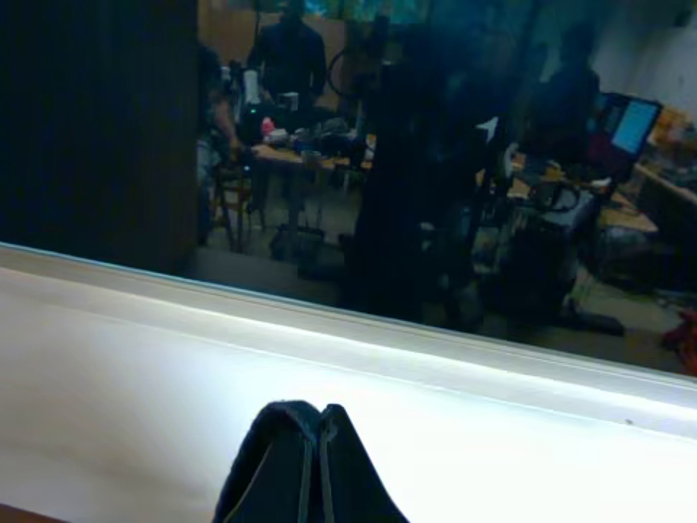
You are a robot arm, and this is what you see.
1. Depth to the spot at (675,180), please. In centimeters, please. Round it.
47 cm
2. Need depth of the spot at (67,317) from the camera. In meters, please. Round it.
0.46 m
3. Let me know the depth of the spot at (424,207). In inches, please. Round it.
20 in
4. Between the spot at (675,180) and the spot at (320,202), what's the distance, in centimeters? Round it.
37 cm
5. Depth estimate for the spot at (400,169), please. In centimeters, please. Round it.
51 cm
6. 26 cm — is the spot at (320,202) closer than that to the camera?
Nope
